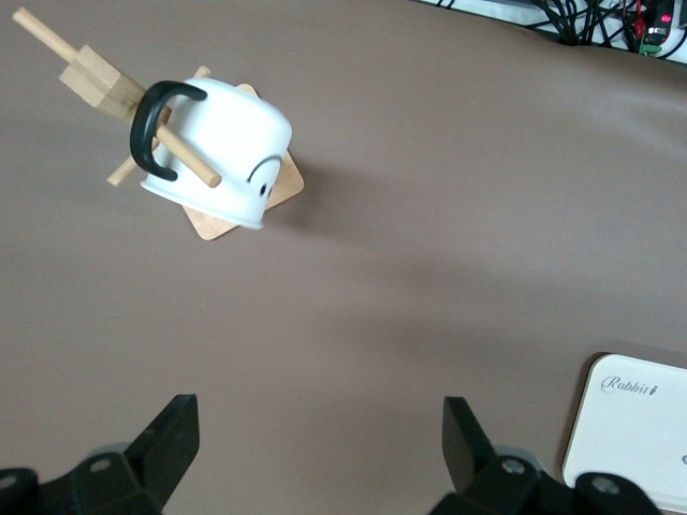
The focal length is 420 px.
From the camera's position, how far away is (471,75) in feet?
1.886

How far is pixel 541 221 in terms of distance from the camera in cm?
59.8

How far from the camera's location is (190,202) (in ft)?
0.938

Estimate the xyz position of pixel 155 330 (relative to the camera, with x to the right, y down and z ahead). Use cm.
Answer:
(-27.1, 9.8, 58.6)

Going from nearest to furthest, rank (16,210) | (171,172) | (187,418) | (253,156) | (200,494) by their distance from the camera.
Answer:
(187,418), (171,172), (253,156), (16,210), (200,494)

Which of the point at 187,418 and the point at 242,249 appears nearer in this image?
the point at 187,418

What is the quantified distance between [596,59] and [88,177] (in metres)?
0.725

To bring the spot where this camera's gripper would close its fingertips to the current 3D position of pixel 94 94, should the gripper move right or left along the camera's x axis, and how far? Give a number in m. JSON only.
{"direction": "left", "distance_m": 0.133}

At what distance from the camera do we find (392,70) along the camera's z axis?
56.9 centimetres

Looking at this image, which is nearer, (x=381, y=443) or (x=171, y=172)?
(x=171, y=172)

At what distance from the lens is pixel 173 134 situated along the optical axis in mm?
259

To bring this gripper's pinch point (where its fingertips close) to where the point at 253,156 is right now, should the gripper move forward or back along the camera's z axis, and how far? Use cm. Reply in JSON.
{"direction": "forward", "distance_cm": 13.3}

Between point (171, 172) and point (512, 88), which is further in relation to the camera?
point (512, 88)

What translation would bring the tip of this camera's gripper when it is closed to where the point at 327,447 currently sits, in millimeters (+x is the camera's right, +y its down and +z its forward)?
(-18, 213, 449)

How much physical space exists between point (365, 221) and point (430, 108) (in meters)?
0.181

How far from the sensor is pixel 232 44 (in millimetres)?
555

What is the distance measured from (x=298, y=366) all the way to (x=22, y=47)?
1.848 ft

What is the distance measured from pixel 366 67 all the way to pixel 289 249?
0.893 feet

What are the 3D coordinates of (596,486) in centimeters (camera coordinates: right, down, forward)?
(5.7, 5.1, 9.4)

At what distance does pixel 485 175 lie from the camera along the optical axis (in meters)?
0.589

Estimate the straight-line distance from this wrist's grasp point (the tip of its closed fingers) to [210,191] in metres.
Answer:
0.185

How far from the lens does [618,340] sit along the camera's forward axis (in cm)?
62.0

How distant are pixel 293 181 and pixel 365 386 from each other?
311 millimetres

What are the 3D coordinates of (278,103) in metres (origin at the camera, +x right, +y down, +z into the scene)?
(-0.093, -0.216, 0.565)

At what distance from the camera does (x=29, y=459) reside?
59.2 centimetres

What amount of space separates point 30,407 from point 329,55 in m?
0.647

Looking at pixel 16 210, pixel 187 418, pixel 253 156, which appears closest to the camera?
pixel 187 418
